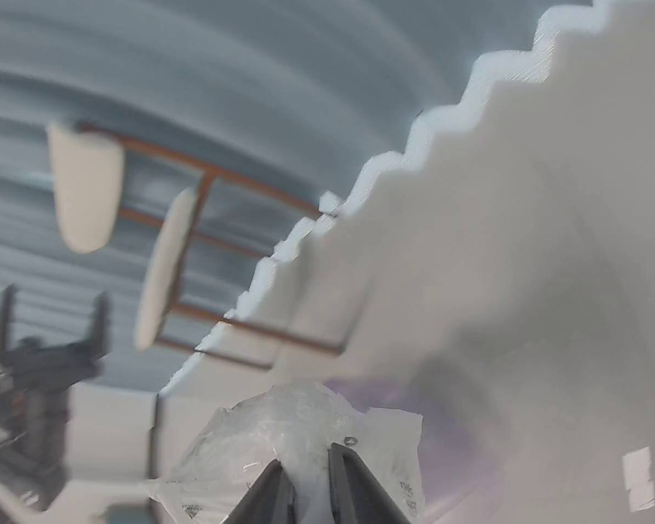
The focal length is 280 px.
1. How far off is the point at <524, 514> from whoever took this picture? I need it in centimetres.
That's 24.8 centimetres.
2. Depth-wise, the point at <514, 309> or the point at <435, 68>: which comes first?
That would be the point at <514, 309>.
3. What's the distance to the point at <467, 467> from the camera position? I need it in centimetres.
Close to 34.6 centimetres.
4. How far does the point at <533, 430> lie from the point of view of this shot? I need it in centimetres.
29.8 centimetres, roughly.
